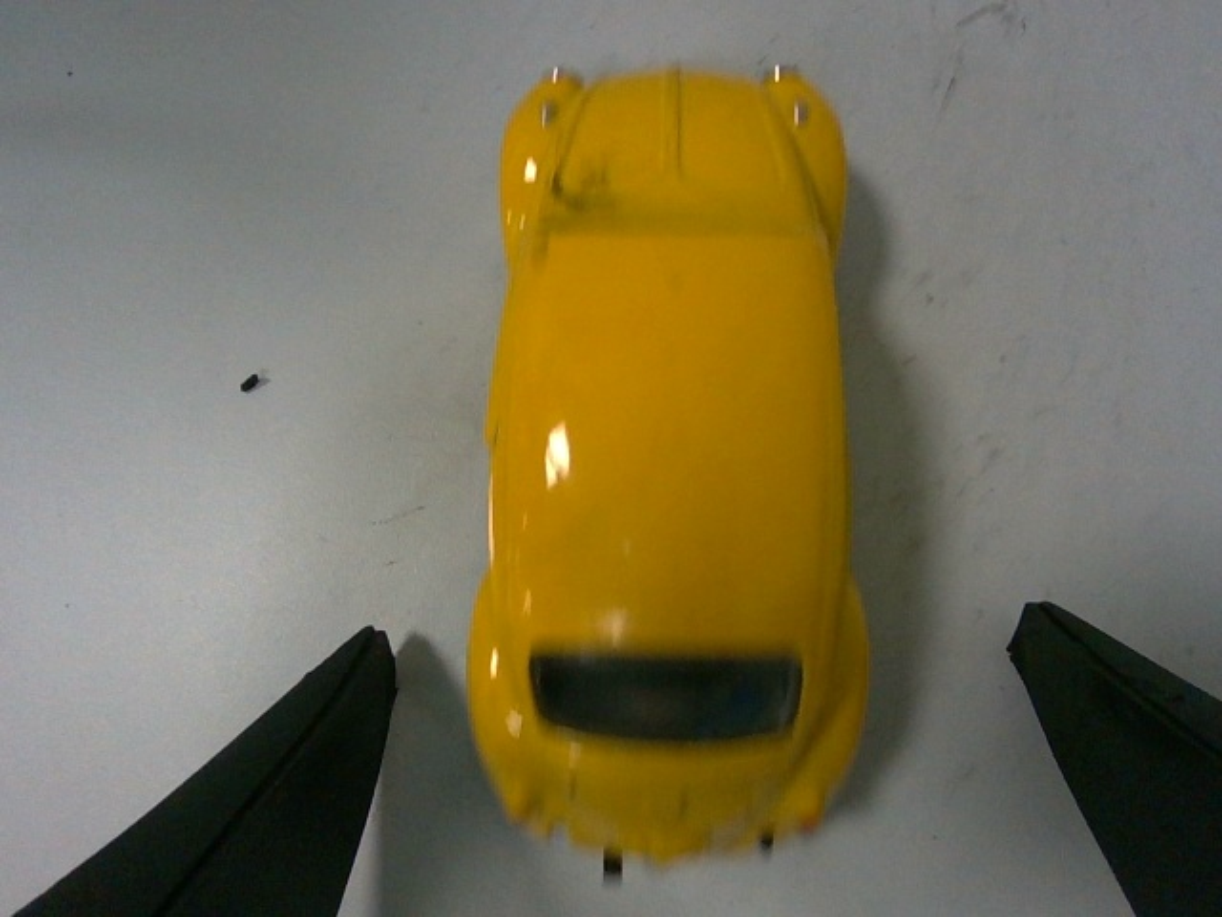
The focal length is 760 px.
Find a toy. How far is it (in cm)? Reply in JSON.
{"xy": [669, 648], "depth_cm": 7.3}
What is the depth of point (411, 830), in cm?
9.9
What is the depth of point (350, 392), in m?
0.11
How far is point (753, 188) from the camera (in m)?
0.09
